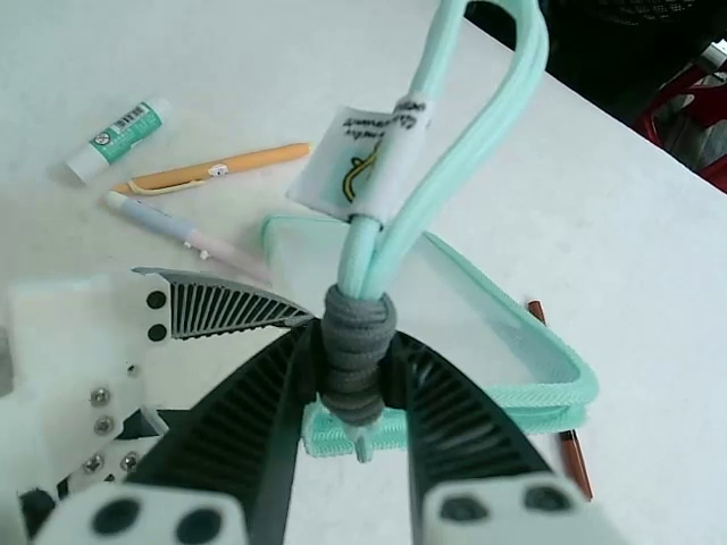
proximity winner point (306, 494) vs point (377, 223) ... point (377, 223)
point (21, 307) / point (377, 223) distance ... 0.097 meters
distance camera to point (21, 307) ... 0.134 meters
3D dist point (100, 174) to point (306, 494) ... 0.260 meters
depth of point (431, 150) ... 0.437 meters
point (168, 476) depth estimate ... 0.080 meters
distance point (168, 476) to point (431, 150) ... 0.390 meters
